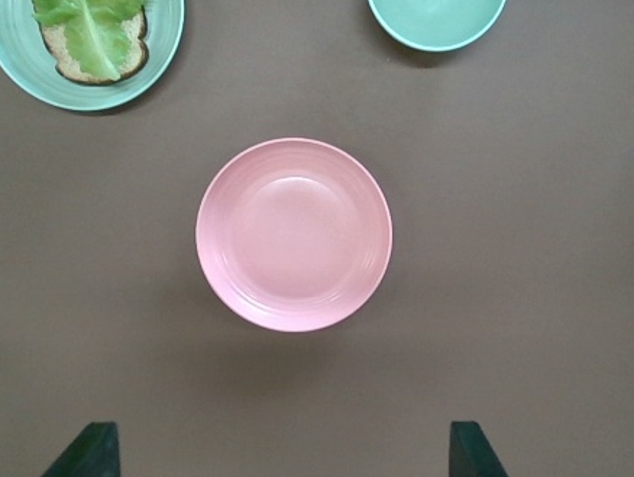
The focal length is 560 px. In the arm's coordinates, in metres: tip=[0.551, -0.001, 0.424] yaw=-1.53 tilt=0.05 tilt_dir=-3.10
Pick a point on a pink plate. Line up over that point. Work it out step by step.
Pink plate: pixel (296, 235)
Where the gripper would land: (312, 225)
Offset right in the image: about -0.017 m
Offset up in the image: about -0.009 m
Image right, in the arm's axes = (cos(yaw), sin(yaw)) = (cos(-1.53), sin(-1.53)) = (0.041, -0.999)
Image up, in the arm's axes = (-sin(yaw), cos(yaw)) = (0.999, 0.041)
Move = offset right * image right + offset up * image up = -0.017 * (0.041, -0.999) + (-0.009) * (0.999, 0.041) = (-0.010, 0.017) m
Target = tip + move = (0.551, -0.001) + (-0.010, 0.017) = (0.541, 0.016) m
Distance to move = sqrt((-0.010)^2 + 0.017^2) = 0.01972 m
Lined up to begin with (within 0.02 m)? 0.01972 < 0.02, so yes
